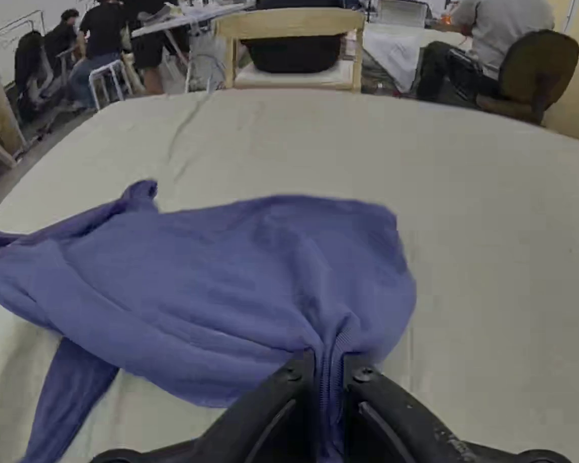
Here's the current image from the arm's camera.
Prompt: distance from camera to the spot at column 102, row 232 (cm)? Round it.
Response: 34 centimetres

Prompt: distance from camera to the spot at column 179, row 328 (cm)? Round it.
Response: 24 centimetres

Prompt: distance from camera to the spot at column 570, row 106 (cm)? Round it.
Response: 110 centimetres

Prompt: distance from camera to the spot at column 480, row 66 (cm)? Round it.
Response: 95 centimetres

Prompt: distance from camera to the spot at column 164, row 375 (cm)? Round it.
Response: 21 centimetres

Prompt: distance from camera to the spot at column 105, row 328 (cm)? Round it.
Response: 23 centimetres

